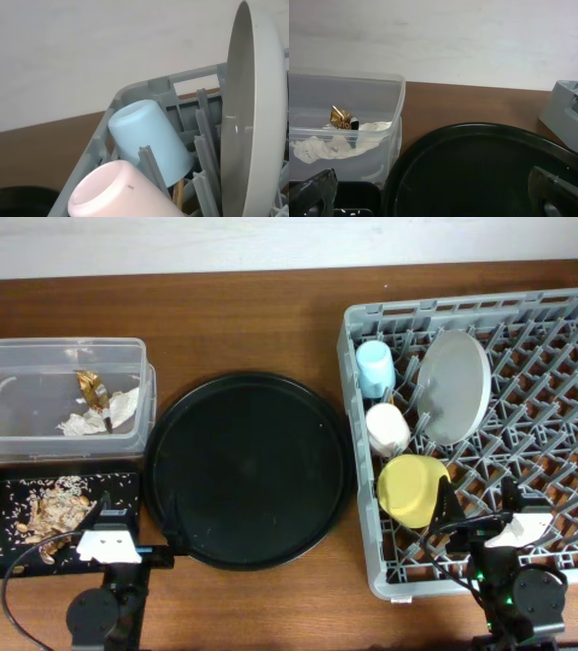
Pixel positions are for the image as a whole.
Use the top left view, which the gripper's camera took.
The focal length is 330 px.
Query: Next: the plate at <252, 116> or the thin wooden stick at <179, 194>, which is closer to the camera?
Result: plate
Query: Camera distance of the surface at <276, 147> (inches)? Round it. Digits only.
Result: 6
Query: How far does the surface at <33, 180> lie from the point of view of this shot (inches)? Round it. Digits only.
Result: 21
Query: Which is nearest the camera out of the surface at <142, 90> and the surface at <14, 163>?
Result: surface at <142, 90>
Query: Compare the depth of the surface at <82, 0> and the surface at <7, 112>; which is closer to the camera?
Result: surface at <82, 0>
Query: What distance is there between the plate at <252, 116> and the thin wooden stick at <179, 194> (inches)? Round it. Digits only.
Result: 7
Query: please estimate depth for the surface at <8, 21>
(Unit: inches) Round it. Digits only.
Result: 26
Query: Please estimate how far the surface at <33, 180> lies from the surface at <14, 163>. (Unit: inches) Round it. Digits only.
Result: 4
